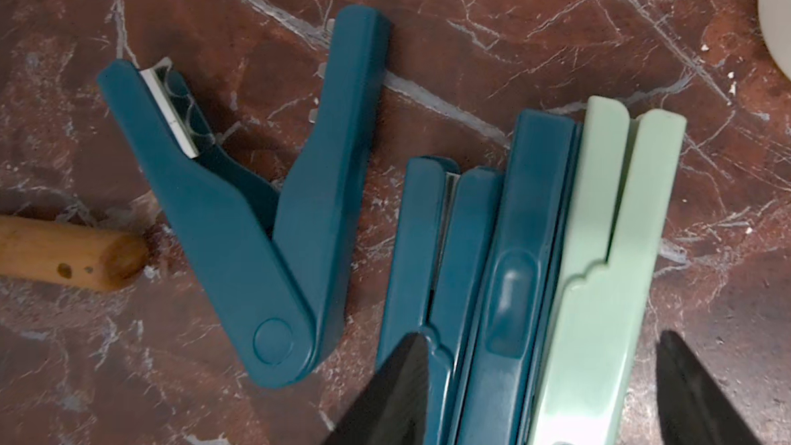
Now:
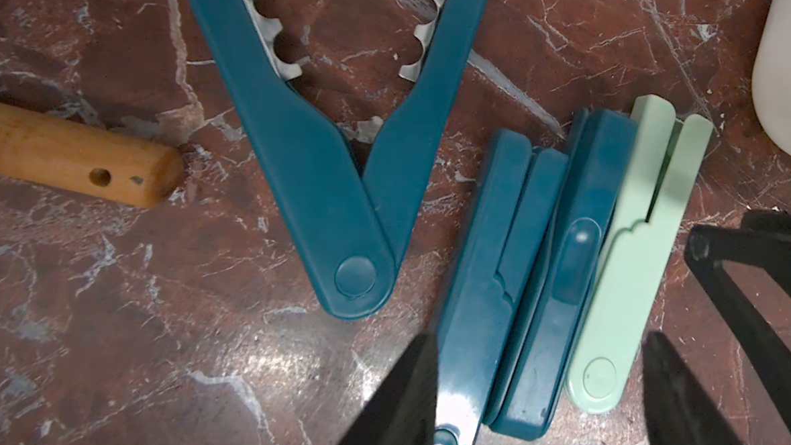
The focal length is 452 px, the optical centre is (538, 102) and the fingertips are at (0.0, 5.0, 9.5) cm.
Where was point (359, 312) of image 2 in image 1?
[284, 379]
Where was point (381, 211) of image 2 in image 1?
[294, 269]
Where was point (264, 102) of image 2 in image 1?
[173, 181]
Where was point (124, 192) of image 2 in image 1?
[85, 281]
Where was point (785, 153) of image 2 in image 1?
out of view
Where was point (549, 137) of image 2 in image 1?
[494, 151]
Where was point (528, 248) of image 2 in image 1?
[464, 291]
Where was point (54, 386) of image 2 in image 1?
out of view
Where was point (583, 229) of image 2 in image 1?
[514, 264]
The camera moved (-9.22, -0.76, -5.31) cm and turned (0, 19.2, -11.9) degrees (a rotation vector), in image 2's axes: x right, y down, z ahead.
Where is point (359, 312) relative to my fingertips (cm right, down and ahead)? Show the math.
Match in image 1: (284, 379)
Lens distortion: small
With the camera's turn undone = (284, 379) rotated by (0, -19.2, 11.9) degrees = (-54, 378)
Shift in x = -54 - 359 = -413 px
Pixels from centre = -54 - 538 = -592 px
Depth = (focal length * move right - pixels from centre * move ahead) / shift = (452 * (-9.22) - (-592) * (-5.31)) / (-413) = (-4167.44 - 3143.52) / (-413) = -7310.96 / (-413) = 17.7 cm
Right of the camera ~ -7.0 cm
Down from the camera ~ 7.7 cm
From the fingertips = (right, down, depth) - fingertips = (-7.0, 7.7, 17.7) - (0.0, 5.0, 9.5) = (-7.0, 2.7, 8.2) cm
If I closed now, would that point be between the fingertips? no
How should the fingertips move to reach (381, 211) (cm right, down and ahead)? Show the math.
Match in image 1: (294, 269)
Lens distortion: small
With the camera's turn undone = (294, 269) rotated by (0, -19.2, 11.9) degrees = (0, 232)
Shift in x = 0 - 381 = -381 px
Pixels from centre = 0 - 538 = -538 px
Depth = (focal length * move right - pixels from centre * move ahead) / shift = (452 * (-9.22) - (-538) * (-5.31)) / (-381) = (-4167.44 - 2856.78) / (-381) = -7024.22 / (-381) = 18.4 cm
Right of the camera ~ -6.4 cm
Down from the camera ~ 4.2 cm
From the fingertips = (right, down, depth) - fingertips = (-6.4, 4.2, 18.4) - (0.0, 5.0, 9.5) = (-6.4, -0.8, 8.9) cm
If I closed now, would that point be between the fingertips? no
